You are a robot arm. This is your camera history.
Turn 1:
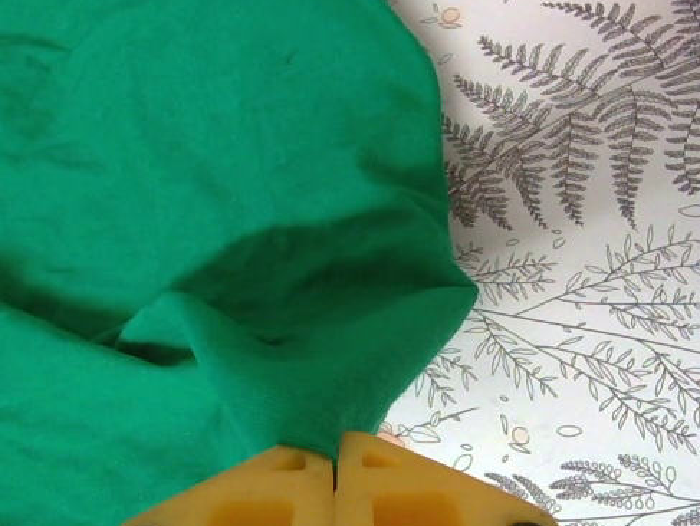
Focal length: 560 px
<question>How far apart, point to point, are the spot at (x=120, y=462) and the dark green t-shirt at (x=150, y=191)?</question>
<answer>0.128 m</answer>
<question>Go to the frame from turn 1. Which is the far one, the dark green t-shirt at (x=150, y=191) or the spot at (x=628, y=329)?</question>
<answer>the dark green t-shirt at (x=150, y=191)</answer>
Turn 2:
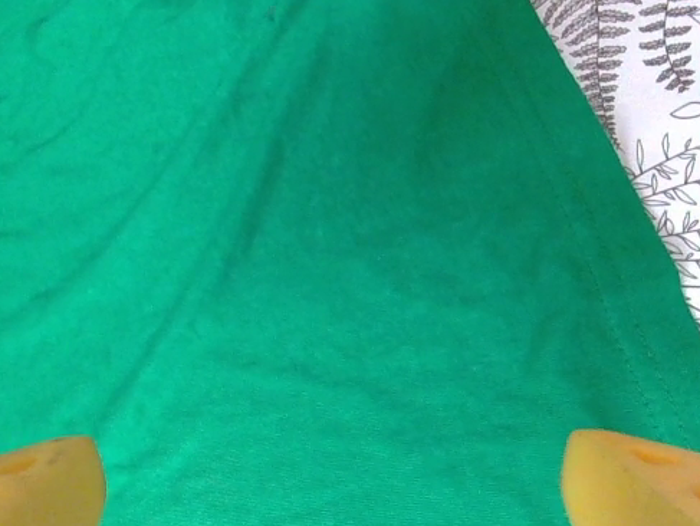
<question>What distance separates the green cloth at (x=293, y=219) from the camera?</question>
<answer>0.206 m</answer>
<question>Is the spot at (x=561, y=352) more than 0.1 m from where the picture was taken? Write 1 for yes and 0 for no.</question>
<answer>1</answer>
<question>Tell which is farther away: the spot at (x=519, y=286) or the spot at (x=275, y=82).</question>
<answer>the spot at (x=275, y=82)</answer>
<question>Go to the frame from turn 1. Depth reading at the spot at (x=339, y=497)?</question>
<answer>0.070 m</answer>
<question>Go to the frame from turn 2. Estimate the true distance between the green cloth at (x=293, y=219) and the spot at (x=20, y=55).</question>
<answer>0.197 m</answer>
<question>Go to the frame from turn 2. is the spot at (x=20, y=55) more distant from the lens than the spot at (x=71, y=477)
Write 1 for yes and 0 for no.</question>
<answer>1</answer>
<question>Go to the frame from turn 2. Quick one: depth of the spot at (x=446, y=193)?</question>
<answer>0.184 m</answer>
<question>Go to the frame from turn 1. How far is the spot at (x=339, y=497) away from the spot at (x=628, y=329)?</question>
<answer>0.165 m</answer>
